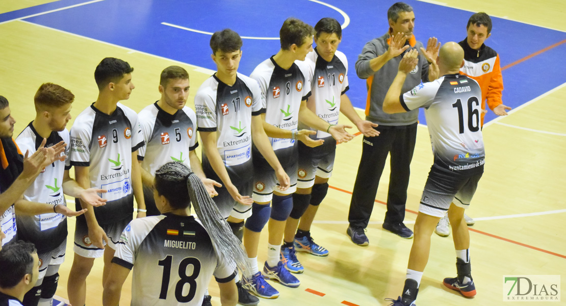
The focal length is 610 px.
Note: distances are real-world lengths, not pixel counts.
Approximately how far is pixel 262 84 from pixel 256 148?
558 mm

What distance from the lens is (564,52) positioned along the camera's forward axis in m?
12.9

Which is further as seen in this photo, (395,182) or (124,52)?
(124,52)

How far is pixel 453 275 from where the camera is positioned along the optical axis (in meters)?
5.86

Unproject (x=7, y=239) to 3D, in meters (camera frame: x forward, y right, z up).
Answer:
(3.95, -1.80, -0.56)

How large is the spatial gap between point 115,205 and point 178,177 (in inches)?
61.6

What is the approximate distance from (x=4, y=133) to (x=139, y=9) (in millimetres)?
11624

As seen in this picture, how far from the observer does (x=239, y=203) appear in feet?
16.4

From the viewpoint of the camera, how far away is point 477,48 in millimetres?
6512

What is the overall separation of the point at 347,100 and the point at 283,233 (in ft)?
4.68

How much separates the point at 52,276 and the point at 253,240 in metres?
1.66

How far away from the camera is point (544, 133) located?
9102mm

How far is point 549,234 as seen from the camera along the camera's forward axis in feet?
21.4

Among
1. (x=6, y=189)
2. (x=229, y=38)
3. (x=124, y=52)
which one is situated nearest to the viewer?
(x=6, y=189)

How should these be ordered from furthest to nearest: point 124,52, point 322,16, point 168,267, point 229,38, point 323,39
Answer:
point 322,16 → point 124,52 → point 323,39 → point 229,38 → point 168,267

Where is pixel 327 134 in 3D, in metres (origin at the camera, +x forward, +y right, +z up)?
(5.76, 0.42, 0.18)

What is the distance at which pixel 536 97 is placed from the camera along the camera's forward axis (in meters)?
10.5

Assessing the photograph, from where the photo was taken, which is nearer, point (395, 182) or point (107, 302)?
point (107, 302)

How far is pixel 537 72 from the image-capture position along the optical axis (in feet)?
38.5

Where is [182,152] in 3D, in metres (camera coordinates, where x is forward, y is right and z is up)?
(4.62, -0.77, 0.00)

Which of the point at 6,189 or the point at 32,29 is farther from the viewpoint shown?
the point at 32,29

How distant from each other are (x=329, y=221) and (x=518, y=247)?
1991 mm

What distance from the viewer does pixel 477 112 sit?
16.6 feet
